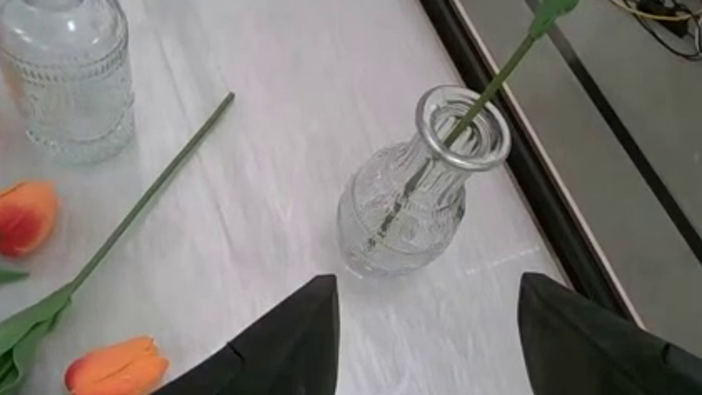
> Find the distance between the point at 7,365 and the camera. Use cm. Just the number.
26.4
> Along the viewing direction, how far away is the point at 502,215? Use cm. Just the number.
41.3
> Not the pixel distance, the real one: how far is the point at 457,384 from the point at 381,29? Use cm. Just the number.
30.4
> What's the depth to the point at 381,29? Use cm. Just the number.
47.9
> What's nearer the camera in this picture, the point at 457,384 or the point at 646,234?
point at 457,384
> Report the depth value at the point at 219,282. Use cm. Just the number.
32.6
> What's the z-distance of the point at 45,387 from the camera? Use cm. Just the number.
27.4
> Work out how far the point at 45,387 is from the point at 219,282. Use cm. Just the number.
10.0
